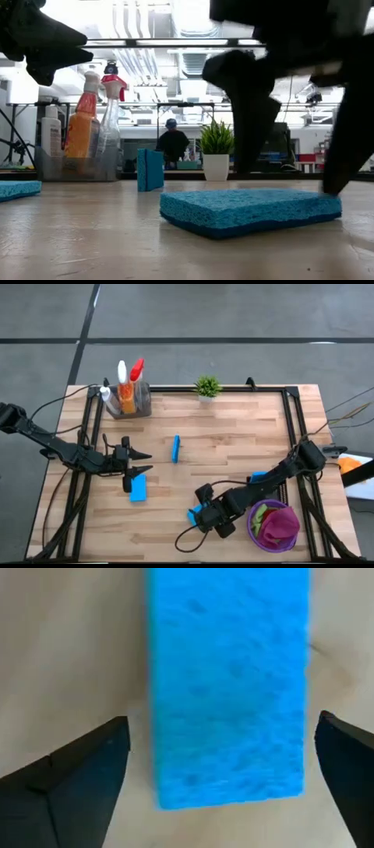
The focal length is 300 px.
- For the hand to aim right at the blue sponge at column 227, row 669, up or down according to its camera?
a) down
b) up
- b
- How far do I shift left or right to line up with the blue sponge at column 227, row 669?
- Left by 1 mm
